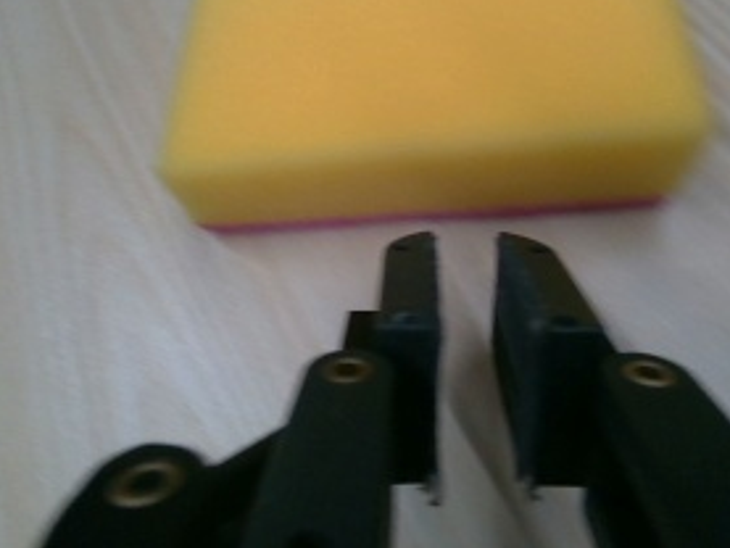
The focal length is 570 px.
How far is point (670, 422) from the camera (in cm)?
6.1
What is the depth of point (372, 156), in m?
0.11
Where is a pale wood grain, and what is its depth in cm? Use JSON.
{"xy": [72, 330], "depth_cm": 13.6}
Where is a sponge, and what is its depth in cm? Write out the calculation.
Location: (441, 67)
Edges: (180, 83), (690, 53)
Span in the image = √((690 - 180)² + (83 - 53)²) = 511 px
True span ≈ 10.7 cm
Distance from the camera = focal length · true span / span in the image = 570 · 10.7 / 511 = 11.9 cm
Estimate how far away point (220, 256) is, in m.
0.14
